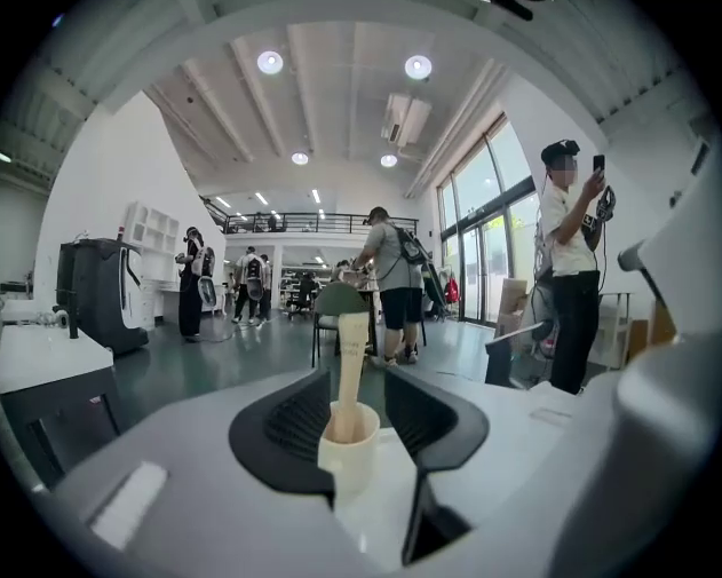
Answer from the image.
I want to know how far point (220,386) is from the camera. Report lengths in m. 1.01 m
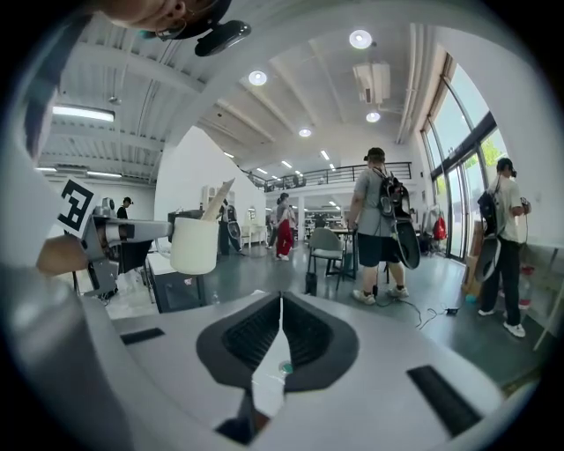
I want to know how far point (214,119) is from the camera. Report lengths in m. 5.20 m
